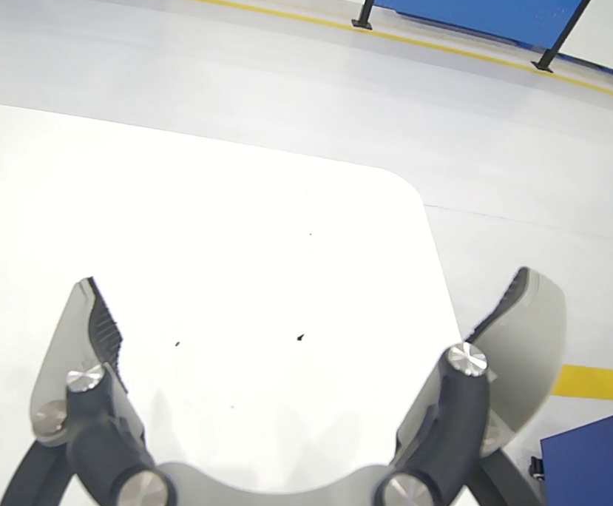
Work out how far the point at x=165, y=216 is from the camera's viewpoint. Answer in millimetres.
324 millimetres
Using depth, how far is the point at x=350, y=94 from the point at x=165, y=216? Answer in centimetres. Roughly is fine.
174 centimetres
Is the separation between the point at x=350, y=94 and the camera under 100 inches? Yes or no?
yes
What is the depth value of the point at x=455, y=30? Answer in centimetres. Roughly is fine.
260 centimetres
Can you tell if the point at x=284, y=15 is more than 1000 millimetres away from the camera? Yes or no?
yes
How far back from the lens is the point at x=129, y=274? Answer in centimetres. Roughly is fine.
28 centimetres
